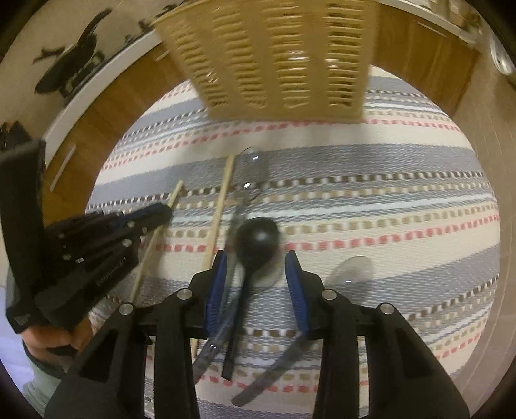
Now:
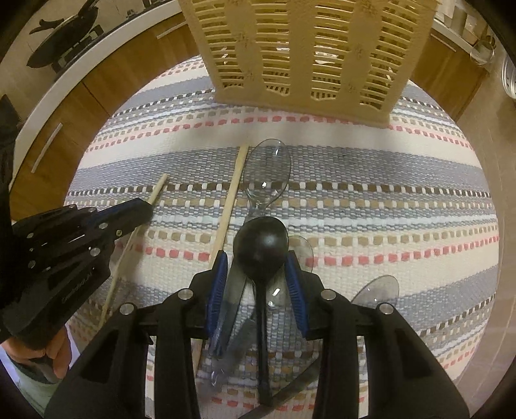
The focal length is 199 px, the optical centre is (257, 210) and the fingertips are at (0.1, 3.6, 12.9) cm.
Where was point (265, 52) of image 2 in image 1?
[239, 73]
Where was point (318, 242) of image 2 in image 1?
[295, 230]
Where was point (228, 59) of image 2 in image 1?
[211, 83]
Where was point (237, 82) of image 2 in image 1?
[223, 101]
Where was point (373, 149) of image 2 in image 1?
[347, 144]
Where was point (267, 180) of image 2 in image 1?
[251, 182]
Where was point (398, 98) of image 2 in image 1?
[367, 93]
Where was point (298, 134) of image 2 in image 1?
[277, 139]
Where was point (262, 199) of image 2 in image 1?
[246, 197]
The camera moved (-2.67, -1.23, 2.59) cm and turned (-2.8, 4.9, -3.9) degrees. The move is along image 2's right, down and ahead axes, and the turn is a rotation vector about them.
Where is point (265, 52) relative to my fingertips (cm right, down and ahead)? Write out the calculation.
In image 1: (239, 73)
Lens distortion: too large to triangulate
Depth: about 11.6 cm
Right of the camera: about 0.6 cm
Down from the camera: about -12.1 cm
Offset = (right, down, depth) - fingertips = (0.6, -12.1, 11.6) - (0.1, 3.6, 12.9) = (0.5, -15.7, -1.3) cm
Between the fingers? no
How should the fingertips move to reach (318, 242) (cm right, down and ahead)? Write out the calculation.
In image 1: (295, 230)
Lens distortion: small
Without the rotation = (295, 230) rotated by (2.8, -4.9, 3.9) degrees = (276, 222)
Parallax in x = 276 - 318 = -42 px
Pixels from centre = 276 - 257 = 19 px
Depth = (focal length * move right - pixels from centre * move ahead) / parallax = (199 * (-2.67) - 19 * 2.59) / (-42) = (-531.33 - 49.21) / (-42) = -580.54 / (-42) = 13.8 cm
Right of the camera: about 4.4 cm
Down from the camera: about 2.3 cm
Offset = (right, down, depth) - fingertips = (4.4, 2.3, 13.8) - (0.1, 3.6, 12.9) = (4.3, -1.3, 0.9) cm
Between the fingers? maybe
